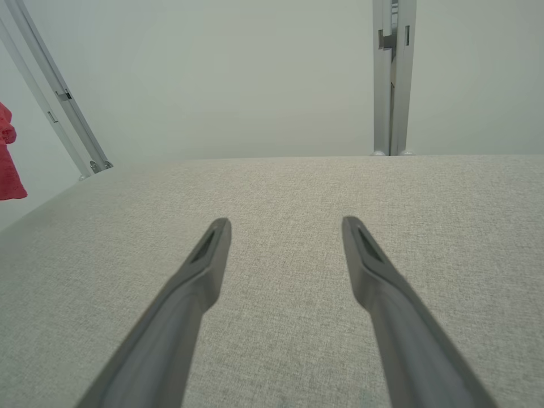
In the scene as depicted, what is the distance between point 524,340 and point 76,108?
122.3 cm

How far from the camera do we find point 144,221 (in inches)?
13.96

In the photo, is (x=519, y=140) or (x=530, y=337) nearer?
(x=530, y=337)

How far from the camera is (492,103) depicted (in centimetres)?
53.2

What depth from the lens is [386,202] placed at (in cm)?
29.1

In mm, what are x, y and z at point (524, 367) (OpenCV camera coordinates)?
(142, 92, 148)

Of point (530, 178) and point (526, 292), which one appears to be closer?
point (526, 292)

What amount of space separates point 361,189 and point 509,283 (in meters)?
0.163

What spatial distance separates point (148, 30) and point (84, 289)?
70.2 centimetres

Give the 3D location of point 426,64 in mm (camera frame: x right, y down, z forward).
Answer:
(306, -276, 541)

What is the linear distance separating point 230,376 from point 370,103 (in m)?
0.612

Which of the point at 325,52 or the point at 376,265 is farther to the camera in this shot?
the point at 325,52

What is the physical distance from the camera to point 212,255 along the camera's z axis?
0.290ft

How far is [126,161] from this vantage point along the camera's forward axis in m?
1.044

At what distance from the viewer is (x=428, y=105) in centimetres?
58.1

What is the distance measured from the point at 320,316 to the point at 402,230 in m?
0.113

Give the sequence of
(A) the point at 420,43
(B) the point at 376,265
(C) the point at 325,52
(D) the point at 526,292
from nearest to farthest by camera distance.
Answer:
(B) the point at 376,265, (D) the point at 526,292, (A) the point at 420,43, (C) the point at 325,52

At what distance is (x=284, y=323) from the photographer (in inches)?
7.94

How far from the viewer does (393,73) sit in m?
0.580

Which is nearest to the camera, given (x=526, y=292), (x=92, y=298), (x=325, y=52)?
(x=526, y=292)

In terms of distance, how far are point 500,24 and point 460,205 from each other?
0.429 meters

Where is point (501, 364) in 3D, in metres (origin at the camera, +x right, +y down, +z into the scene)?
(0.131, 0.091, 0.152)

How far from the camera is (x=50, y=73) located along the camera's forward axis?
0.870 m
